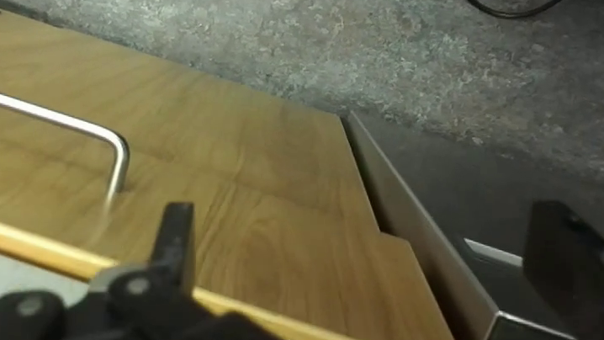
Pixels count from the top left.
Check: the spot at (465, 104) nearer than 200 cm to camera?
Answer:
yes
Check: the spot at (520, 92) nearer than 140 cm to camera?
Answer:
yes
Check: the spot at (518, 271) nearer than 20 cm to camera?
Answer:
no
Check: the spot at (503, 192) nearer than 100 cm to camera?
Answer:
yes
Check: the spot at (64, 165) nearer than 20 cm to camera?
Answer:
no
Check: the spot at (315, 103) nearer than 80 cm to camera?
Answer:
no
